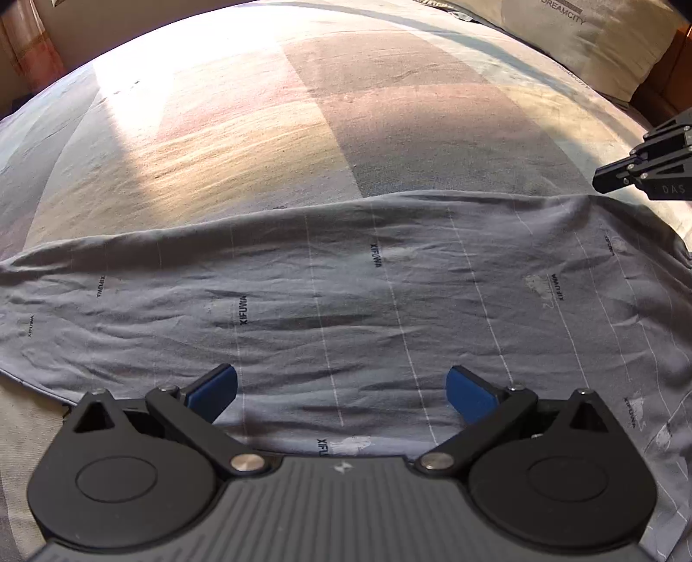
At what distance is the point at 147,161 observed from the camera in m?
0.257

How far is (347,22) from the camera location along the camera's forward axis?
480 mm

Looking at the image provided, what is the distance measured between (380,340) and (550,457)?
12.5 cm

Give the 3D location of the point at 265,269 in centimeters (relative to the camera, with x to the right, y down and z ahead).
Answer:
(-4.8, -1.4, 19.8)

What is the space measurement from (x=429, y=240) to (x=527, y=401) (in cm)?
14.3

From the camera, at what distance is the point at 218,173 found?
242mm

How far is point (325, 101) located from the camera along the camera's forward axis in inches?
11.49

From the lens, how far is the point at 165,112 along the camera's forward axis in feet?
0.998

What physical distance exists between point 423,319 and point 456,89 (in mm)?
303

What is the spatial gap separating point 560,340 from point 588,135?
0.324 metres

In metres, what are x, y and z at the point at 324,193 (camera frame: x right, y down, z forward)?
(-0.013, -0.072, 0.228)

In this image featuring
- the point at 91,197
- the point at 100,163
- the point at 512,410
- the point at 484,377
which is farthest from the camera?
the point at 100,163

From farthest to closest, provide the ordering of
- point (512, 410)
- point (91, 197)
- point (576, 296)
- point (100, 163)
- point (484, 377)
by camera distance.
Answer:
point (100, 163)
point (91, 197)
point (576, 296)
point (484, 377)
point (512, 410)

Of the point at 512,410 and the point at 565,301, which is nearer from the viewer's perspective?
the point at 512,410

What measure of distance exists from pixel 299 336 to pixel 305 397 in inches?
1.38

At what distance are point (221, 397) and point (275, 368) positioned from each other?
51mm

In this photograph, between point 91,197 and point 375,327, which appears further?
point 91,197

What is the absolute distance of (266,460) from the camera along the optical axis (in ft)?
0.199

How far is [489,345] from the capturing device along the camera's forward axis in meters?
0.171

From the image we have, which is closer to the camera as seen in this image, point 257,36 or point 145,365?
point 145,365

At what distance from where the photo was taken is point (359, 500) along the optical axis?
5.0 cm

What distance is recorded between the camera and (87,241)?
0.678ft

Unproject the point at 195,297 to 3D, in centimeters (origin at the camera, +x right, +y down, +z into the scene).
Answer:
(-9.2, 0.4, 18.9)
